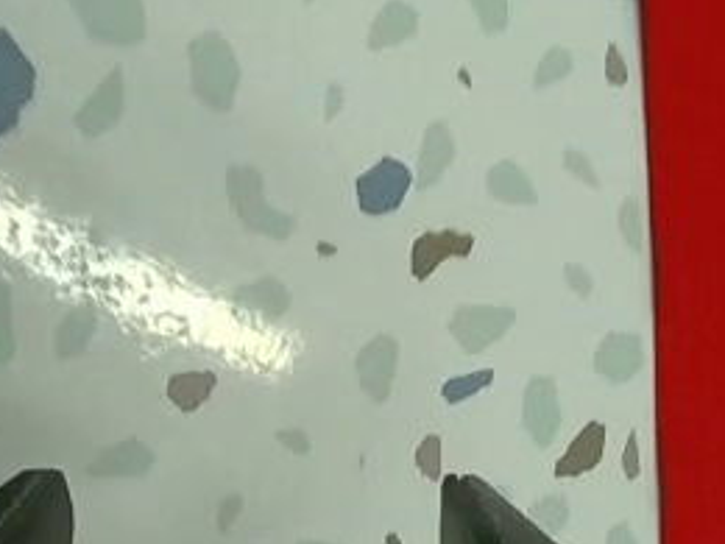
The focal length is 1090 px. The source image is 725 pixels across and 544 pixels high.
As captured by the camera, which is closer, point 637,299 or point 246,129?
point 246,129

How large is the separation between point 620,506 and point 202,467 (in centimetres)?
13.1

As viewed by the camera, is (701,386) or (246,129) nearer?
(246,129)

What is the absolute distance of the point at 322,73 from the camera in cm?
23.6

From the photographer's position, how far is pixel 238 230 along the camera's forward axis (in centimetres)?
22.5

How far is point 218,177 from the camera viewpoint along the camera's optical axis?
0.729 ft

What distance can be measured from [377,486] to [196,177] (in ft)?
0.274

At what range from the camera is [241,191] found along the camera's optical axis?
0.738 feet

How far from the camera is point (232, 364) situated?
226 mm

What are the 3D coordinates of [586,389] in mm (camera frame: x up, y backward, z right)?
(-31, -289, 59)

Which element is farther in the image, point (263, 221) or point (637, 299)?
point (637, 299)

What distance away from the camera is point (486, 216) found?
265 mm

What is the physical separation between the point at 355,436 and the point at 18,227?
0.090 metres

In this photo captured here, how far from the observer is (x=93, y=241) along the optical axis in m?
0.207

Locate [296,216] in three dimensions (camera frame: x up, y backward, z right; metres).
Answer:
(0.012, -0.233, -0.014)

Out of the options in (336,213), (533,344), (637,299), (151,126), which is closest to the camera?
(151,126)

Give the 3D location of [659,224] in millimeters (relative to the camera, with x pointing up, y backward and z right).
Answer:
(13, -301, 81)

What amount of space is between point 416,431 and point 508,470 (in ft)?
0.107

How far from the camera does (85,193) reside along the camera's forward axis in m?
0.205

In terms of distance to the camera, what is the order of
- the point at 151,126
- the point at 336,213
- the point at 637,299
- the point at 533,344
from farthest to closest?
the point at 637,299
the point at 533,344
the point at 336,213
the point at 151,126

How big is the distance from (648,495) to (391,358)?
0.101 m

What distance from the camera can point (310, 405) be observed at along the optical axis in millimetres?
238

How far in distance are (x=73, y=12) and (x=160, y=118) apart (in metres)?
0.026
